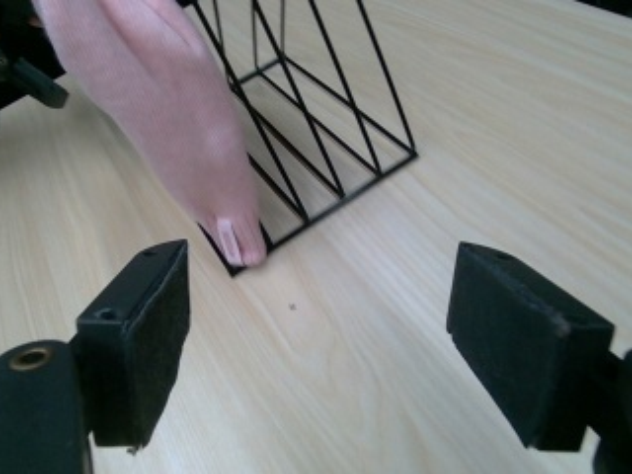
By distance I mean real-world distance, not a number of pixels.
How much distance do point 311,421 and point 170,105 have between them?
17.8cm

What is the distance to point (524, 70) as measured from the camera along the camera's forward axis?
35.7cm

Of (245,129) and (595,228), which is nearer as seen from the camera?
(595,228)

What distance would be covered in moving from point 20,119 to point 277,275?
383 mm

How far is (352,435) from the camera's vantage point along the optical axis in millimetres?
223

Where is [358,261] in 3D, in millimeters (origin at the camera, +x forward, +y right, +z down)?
(281, 27, 16)

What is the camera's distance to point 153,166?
0.22 metres

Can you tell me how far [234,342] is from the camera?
262 millimetres

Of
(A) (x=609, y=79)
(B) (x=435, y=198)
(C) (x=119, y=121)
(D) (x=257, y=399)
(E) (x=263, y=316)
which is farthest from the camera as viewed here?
(A) (x=609, y=79)

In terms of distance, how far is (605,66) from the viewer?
34.5 centimetres

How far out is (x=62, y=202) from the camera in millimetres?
361

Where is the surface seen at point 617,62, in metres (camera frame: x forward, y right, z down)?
(0.345, 0.227, -0.133)

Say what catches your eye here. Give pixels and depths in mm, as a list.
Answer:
- cloth [164,89]: 199 mm
- rack [324,119]: 364 mm

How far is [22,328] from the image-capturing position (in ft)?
0.96

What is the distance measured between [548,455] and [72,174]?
409 millimetres

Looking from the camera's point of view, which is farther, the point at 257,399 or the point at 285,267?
the point at 285,267

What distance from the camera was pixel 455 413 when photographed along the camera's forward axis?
0.729ft

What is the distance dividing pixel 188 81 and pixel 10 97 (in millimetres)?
515
